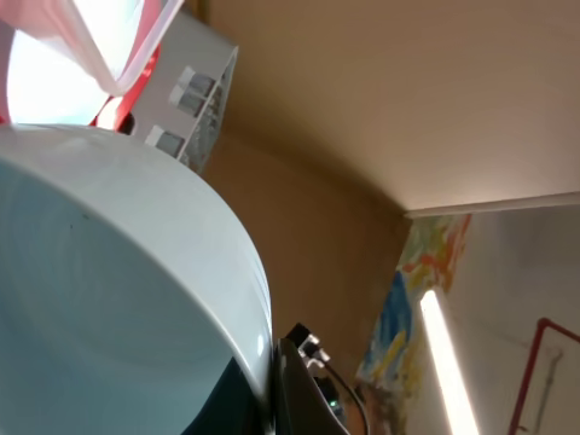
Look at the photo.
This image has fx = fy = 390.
**Question:** Range to the point at (x=162, y=256) in meters? A rough figure will do.
**Answer:** About 0.07 m.

**Question:** Farther one, the point at (x=98, y=198) or the point at (x=456, y=140)?
**Answer:** The point at (x=456, y=140) is farther.

**Question:** Which is closer: the point at (x=242, y=41), the point at (x=370, y=190)?
**Answer:** Pretty sure it's the point at (x=242, y=41).

**Question:** For the point at (x=331, y=270) and the point at (x=154, y=192), which is farther from the camera?
**Answer:** The point at (x=331, y=270) lies farther out.

